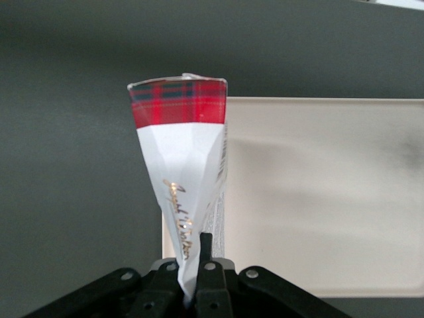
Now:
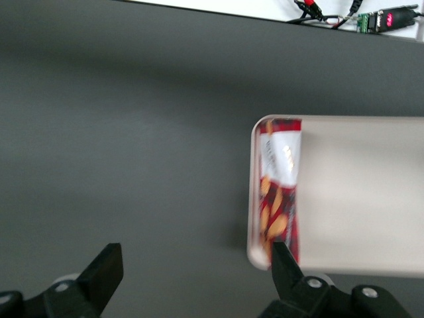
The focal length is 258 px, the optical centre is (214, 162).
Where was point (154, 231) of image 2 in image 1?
[41, 252]
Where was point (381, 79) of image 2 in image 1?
[324, 50]
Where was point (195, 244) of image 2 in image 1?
[95, 267]
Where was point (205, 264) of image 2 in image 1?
hidden
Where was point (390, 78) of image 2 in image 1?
[335, 49]
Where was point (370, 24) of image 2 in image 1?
out of view
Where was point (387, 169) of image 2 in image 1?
[335, 163]
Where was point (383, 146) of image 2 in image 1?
[329, 134]
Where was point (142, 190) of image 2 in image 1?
[22, 198]
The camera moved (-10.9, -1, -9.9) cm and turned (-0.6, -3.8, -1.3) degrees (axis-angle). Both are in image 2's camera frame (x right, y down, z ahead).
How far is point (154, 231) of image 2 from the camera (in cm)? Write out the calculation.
In image 1: (41, 252)
Lens distortion: small
Corrected for the turn = (41, 252) rotated by (0.6, 3.8, 1.3) degrees = (63, 242)
Parallax in x = 63 - 154 = -91 px
Pixels from centre = 63 - 214 = -151 px
Depth = (focal length * move right - pixels from centre * move ahead) / parallax = (258 * (-10.9) - (-151) * (-9.9)) / (-91) = (-2812.2 - 1494.9) / (-91) = -4307.1 / (-91) = 47.3 cm
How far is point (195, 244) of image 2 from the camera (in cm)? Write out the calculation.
In image 1: (95, 267)
Lens distortion: small
Corrected for the turn = (95, 267) rotated by (0.6, 3.8, 1.3) degrees = (113, 259)
Parallax in x = 113 - 195 = -82 px
Pixels from centre = 113 - 214 = -101 px
Depth = (focal length * move right - pixels from centre * move ahead) / parallax = (258 * (-10.9) - (-101) * (-9.9)) / (-82) = (-2812.2 - 999.9) / (-82) = -3812.1 / (-82) = 46.5 cm
